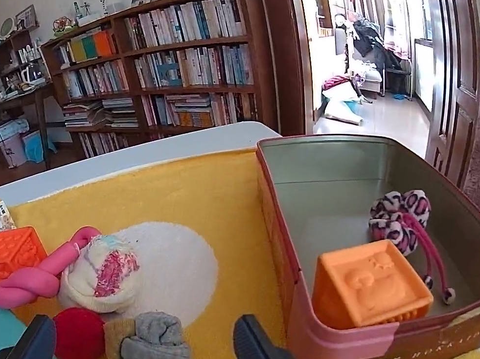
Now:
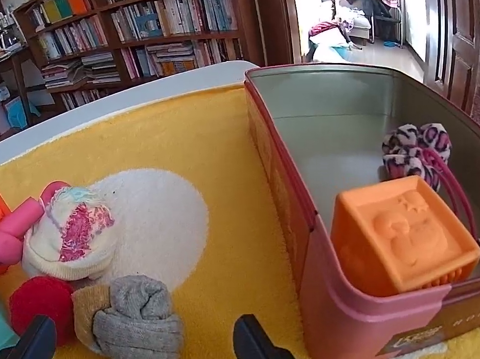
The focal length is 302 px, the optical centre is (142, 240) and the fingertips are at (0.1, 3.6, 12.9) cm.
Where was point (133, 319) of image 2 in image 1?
[154, 344]
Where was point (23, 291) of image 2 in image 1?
[61, 320]
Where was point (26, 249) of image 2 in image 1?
[64, 285]
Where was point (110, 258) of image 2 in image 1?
[135, 296]
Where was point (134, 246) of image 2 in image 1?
[154, 287]
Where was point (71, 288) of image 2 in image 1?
[103, 319]
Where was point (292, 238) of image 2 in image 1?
[284, 289]
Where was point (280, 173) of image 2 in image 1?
[277, 235]
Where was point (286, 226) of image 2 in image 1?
[280, 279]
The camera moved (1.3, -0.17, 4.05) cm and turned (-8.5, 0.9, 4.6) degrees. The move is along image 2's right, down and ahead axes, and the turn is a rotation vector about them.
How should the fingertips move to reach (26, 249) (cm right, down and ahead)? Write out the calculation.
In image 1: (64, 285)
Lens distortion: too large to triangulate
Depth by eye: about 17.3 cm
Right of the camera: about -7.0 cm
Down from the camera: about 0.6 cm
From the fingertips = (right, down, depth) - fingertips = (-7.0, 0.6, 17.3) - (0.1, 3.6, 12.9) = (-7.1, -3.0, 4.4) cm
Between the fingers? no
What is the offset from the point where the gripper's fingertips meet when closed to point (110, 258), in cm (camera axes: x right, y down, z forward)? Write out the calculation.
In image 1: (135, 296)
Lens distortion: small
Corrected for the turn = (135, 296) rotated by (8.5, -0.9, -4.6) degrees = (133, 251)
Parallax in x = 133 - 110 = 23 px
Pixels from centre = 133 - 142 = -9 px
Depth = (focal length * move right - pixels from centre * move ahead) / parallax = (302 * 1.3 - (-9) * 4.05) / 23 = (392.6 - (-36.45)) / 23 = 429.05 / 23 = 18.7 cm
Right of the camera = (x - centre x) * depth / focal length = (110 - 142) * 18.7 / 302 = -2.0 cm
Down from the camera = (y - centre y) * depth / focal length = (258 - 240) * 18.7 / 302 = 1.1 cm
From the fingertips = (right, down, depth) - fingertips = (-2.0, 1.1, 18.7) - (0.1, 3.6, 12.9) = (-2.1, -2.5, 5.8) cm
Between the fingers? no
